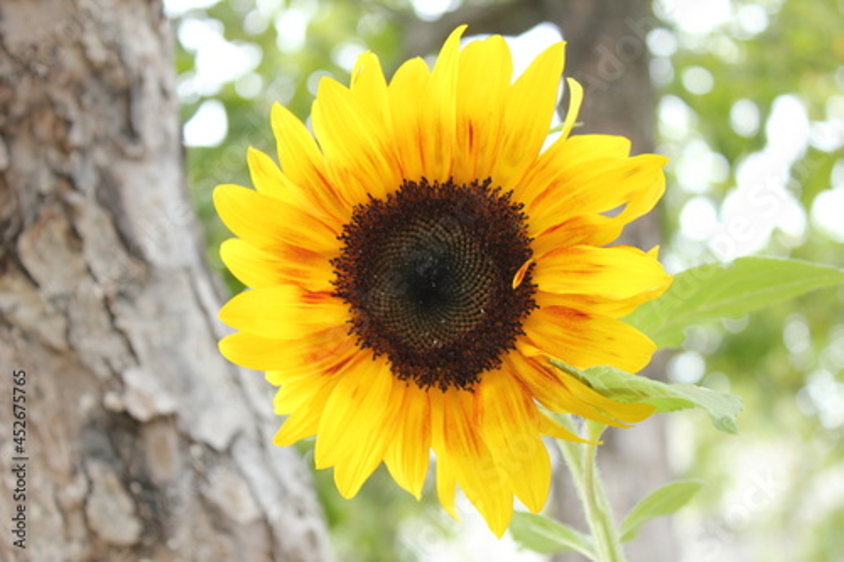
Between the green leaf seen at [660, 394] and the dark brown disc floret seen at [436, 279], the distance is 10.3 cm.
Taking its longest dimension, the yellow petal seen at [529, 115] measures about 4.5 cm.
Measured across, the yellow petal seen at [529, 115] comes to 1.3 cm.
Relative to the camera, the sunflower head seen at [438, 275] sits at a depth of 42.1 cm.
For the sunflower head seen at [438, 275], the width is 13.4 cm.
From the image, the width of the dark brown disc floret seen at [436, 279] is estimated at 6.2 cm.
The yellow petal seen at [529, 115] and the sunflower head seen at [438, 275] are 6.7 cm apart.
